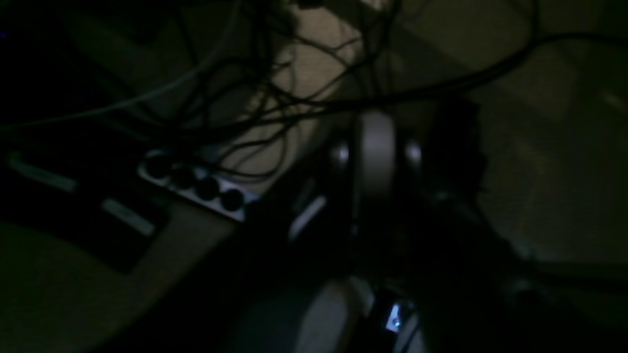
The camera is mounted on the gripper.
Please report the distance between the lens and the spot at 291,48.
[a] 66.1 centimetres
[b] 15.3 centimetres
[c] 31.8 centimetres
a
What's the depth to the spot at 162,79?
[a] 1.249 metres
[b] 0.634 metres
b
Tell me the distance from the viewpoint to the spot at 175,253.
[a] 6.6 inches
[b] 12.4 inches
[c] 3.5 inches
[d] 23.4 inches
d
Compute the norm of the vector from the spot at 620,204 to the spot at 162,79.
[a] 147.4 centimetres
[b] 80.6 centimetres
b
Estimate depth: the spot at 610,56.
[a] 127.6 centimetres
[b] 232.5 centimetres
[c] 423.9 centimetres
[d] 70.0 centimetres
d
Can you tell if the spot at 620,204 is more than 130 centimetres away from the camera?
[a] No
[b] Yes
a
